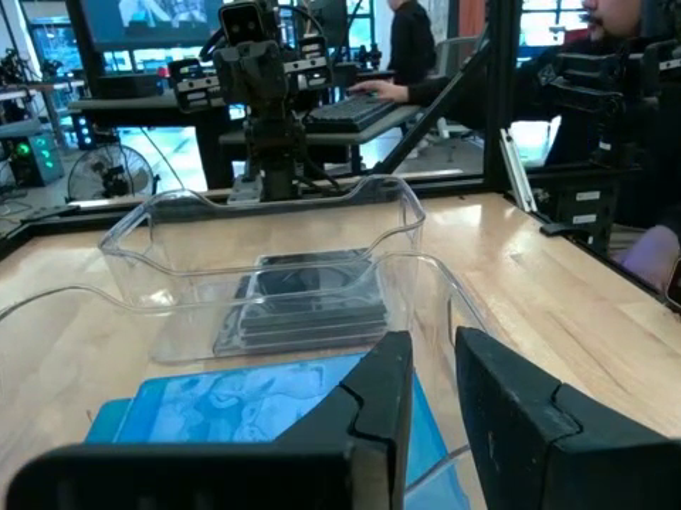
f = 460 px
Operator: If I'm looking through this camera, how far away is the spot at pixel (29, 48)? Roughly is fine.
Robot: Around 355 cm.
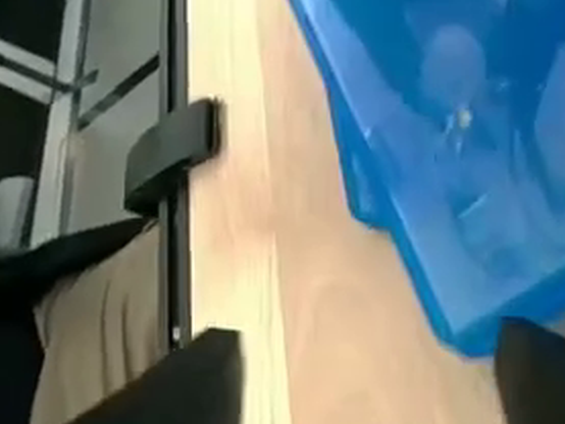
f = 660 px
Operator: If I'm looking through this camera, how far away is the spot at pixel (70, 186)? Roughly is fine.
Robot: Around 222 cm.
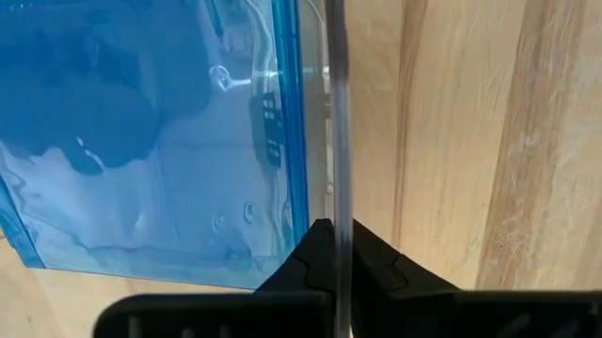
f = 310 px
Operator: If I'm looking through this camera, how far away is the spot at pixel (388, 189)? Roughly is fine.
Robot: Around 16 cm.
